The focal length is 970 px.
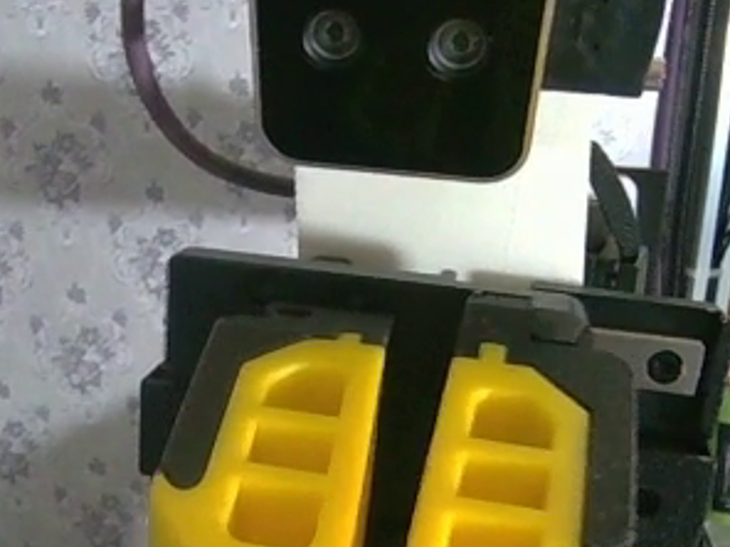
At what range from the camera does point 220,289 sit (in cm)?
16.3

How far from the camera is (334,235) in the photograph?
177 mm

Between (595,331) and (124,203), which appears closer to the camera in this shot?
(595,331)

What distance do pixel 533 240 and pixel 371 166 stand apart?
0.113 feet

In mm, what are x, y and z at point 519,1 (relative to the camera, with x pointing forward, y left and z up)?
(140, -21, 37)

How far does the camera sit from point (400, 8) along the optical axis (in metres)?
0.144

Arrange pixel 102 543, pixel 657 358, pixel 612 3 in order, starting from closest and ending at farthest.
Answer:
pixel 612 3, pixel 657 358, pixel 102 543

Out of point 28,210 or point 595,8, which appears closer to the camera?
point 595,8

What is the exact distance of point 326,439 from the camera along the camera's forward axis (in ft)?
0.409

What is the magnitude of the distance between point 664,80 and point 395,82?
56.4 centimetres

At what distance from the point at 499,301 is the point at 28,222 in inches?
20.75

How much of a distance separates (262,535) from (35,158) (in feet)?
1.792

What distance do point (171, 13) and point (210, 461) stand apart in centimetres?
53.2

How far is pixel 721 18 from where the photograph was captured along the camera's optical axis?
25.19 inches

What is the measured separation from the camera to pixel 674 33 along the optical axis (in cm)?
66.1

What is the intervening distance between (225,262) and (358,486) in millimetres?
57

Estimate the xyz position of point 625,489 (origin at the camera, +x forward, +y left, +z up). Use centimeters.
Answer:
(12.0, -3.2, -2.7)

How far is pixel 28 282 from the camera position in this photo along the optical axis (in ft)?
2.079

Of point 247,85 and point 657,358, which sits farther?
point 247,85

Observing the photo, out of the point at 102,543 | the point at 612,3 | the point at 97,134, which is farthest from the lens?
the point at 102,543

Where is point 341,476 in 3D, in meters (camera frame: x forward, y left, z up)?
(0.118, 0.003, -0.025)

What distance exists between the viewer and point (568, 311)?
15.2 cm

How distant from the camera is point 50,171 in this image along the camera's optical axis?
0.619 metres
